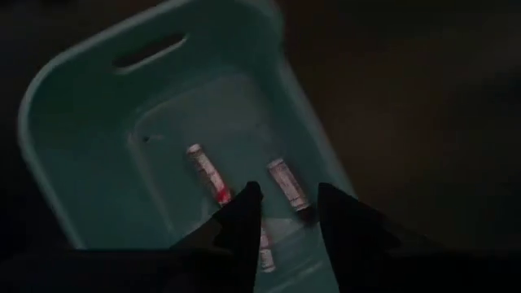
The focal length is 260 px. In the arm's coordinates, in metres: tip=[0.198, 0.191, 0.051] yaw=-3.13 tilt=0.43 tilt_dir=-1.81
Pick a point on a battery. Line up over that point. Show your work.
Battery: at (281, 173)
Spot straight below the gripper: (271, 187)
Error right in the image ≈ 0.005 m
Error up in the image ≈ 0.008 m
Image right, in the arm's axes = (cos(yaw), sin(yaw)) = (cos(-3.13), sin(-3.13)) = (-1.000, -0.012)
Image up, in the arm's axes = (-sin(yaw), cos(yaw)) = (0.012, -1.000)
Move = error right * image right + error up * image up = 0.005 * (-1.000, -0.012) + 0.008 * (0.012, -1.000) = (-0.005, -0.008) m
Goal = tip + move = (0.198, 0.191) + (-0.005, -0.008) = (0.193, 0.183) m
Length of the move = sqrt((-0.005)^2 + (-0.008)^2) = 0.009 m
Lined up to begin with (within 0.02 m)? 0.009 < 0.02, so yes
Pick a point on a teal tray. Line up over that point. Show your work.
Teal tray: at (116, 111)
Spot straight below the gripper: (271, 187)
Error right in the image ≈ -0.079 m
Error up in the image ≈ 0.039 m
Image right, in the arm's axes = (cos(yaw), sin(yaw)) = (cos(-3.13), sin(-3.13)) = (-1.000, -0.012)
Image up, in the arm's axes = (-sin(yaw), cos(yaw)) = (0.012, -1.000)
Move = error right * image right + error up * image up = -0.079 * (-1.000, -0.012) + 0.039 * (0.012, -1.000) = (0.079, -0.038) m
Goal = tip + move = (0.198, 0.191) + (0.079, -0.038) = (0.277, 0.153) m
Length of the move = sqrt(0.079^2 + (-0.038)^2) = 0.088 m
Lined up to begin with (within 0.02 m)? 0.088 >= 0.02, so no
